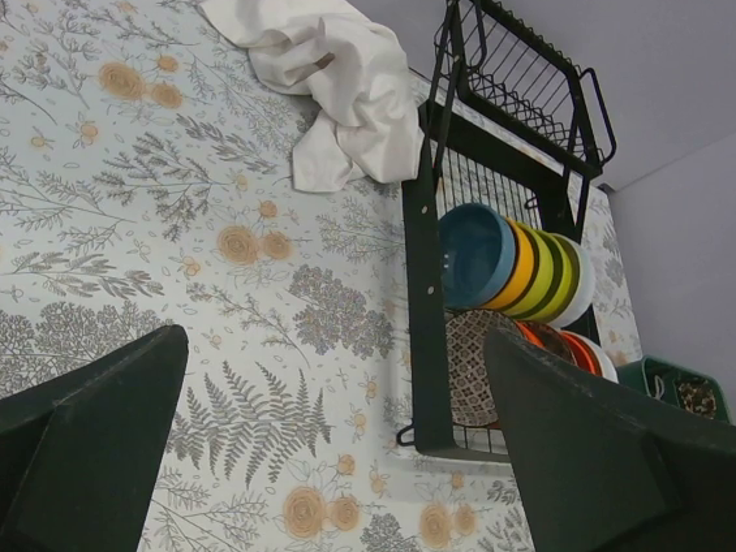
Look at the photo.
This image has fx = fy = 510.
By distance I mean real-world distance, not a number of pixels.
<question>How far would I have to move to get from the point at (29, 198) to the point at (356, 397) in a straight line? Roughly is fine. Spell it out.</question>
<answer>thirty-two centimetres</answer>
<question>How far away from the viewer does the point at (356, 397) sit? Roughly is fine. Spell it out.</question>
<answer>forty-nine centimetres</answer>
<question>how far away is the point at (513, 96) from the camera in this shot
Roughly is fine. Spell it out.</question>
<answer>eighty centimetres</answer>
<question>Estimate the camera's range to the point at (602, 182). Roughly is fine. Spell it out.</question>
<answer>one hundred three centimetres</answer>
